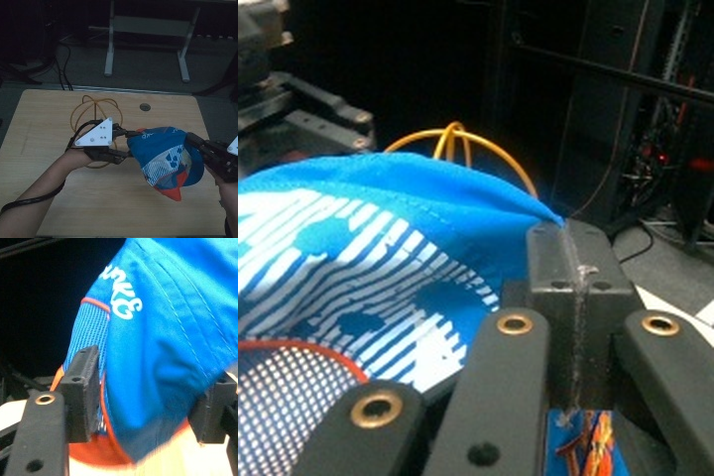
If I'm looking through this camera, how far away is the surface at (401, 318)? Tell me briefly. Approximately 112 mm.
dist the surface at (371, 197) to the surface at (681, 187)? Tell me briefly. 2134 mm
How far does the camera sit from the surface at (635, 30)? Tell me briefly. Estimated at 1354 mm.
Measure how far the surface at (306, 38) and the surface at (348, 149) are from each other. Tell me briefly. That's roughly 1233 mm.
Checking: how far is the surface at (348, 149) from my camera right now? Tell me briefly. Somewhere near 220 mm.
Judge whether the surface at (371, 197) lies more than 200 mm away from the camera. Return a boolean. false
Measure the surface at (401, 318) to the surface at (635, 30), straight line. Tell me briefly. 1523 mm or so.
Looking at this photo, what's the depth of the surface at (306, 38)? Tell me briefly. Somewhere near 1260 mm.
